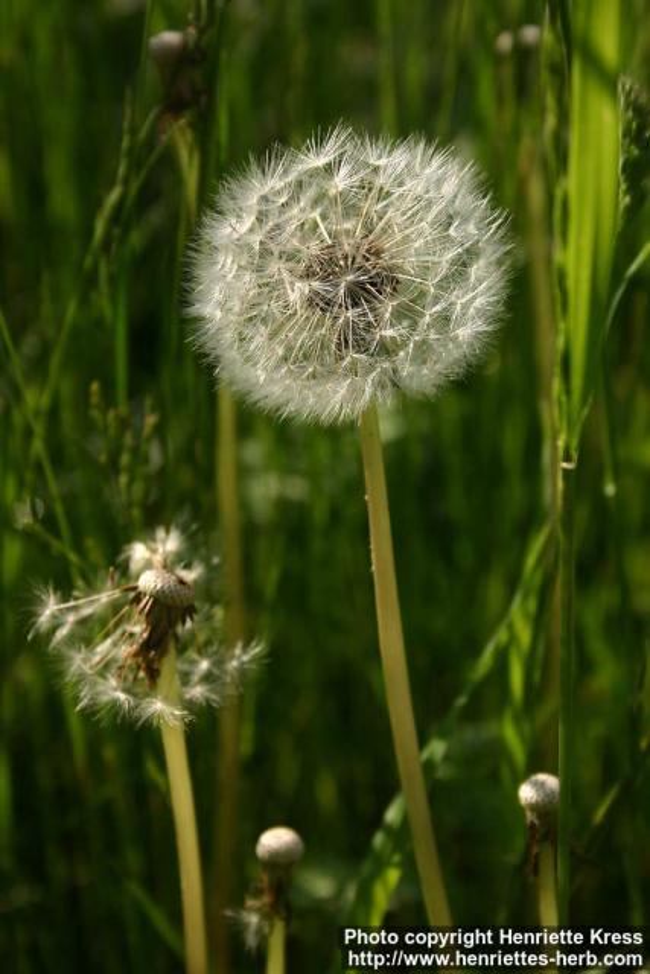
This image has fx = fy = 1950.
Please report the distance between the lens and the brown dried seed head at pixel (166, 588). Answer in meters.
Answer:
0.288 meters.
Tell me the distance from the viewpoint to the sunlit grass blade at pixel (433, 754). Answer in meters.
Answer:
0.333 meters.
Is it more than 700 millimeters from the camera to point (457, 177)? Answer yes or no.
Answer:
No.
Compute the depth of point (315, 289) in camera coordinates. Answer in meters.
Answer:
0.298 meters.
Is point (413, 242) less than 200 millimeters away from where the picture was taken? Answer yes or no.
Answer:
No.
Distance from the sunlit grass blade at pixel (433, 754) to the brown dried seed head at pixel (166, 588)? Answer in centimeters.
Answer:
6.8 centimeters.
